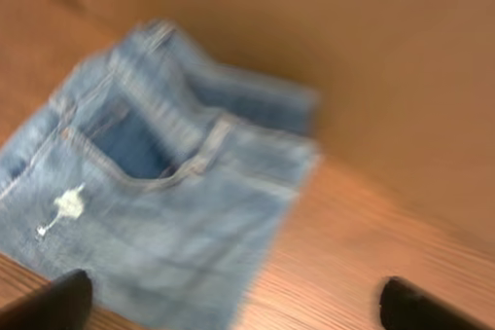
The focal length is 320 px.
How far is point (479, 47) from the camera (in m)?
0.18
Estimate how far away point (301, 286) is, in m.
0.29
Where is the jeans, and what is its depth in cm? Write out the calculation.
Position in the image: (151, 196)
Edge pixels: (38, 112), (273, 232)
Span in pixels = √((273 − 38)² + (232 − 112)²) = 264 px
True span ≈ 19.1 cm
Depth = focal length × true span ÷ span in pixels = 320 × 19.1 ÷ 264 = 23.2 cm
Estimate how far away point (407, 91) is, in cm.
22.9
